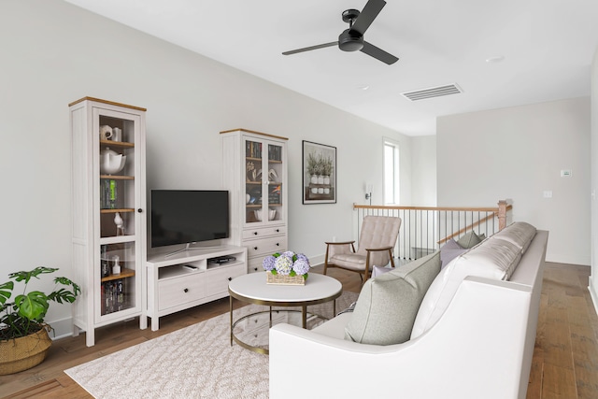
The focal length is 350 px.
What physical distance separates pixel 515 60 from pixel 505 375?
4.00m

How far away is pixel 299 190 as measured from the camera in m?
5.18

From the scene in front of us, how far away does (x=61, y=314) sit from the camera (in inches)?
109

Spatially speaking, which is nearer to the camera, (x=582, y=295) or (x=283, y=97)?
(x=582, y=295)

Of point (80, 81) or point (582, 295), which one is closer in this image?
point (80, 81)

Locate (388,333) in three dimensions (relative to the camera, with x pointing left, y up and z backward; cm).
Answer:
(-32, -48, -127)

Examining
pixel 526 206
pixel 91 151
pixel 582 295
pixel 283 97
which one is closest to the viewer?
pixel 91 151

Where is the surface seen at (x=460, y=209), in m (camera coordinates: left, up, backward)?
(-2.44, -0.16, -5.32)

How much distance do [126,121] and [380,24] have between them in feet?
7.63

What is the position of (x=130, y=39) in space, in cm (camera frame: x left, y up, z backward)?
(154, 146, -321)

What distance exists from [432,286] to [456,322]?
10.6 inches

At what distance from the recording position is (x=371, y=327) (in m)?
1.29

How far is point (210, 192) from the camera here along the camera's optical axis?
3588 millimetres

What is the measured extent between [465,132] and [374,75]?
293cm

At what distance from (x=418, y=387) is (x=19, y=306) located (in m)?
2.39

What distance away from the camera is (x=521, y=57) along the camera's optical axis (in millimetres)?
3820

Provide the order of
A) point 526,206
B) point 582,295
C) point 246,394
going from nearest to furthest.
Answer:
point 246,394 → point 582,295 → point 526,206

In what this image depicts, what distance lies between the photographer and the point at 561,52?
3.72 metres

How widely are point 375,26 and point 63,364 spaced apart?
3.55 m

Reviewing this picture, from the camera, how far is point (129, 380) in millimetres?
2074

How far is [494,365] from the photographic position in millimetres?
987

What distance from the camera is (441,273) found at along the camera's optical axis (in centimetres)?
127

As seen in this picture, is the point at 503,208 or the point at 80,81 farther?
the point at 503,208
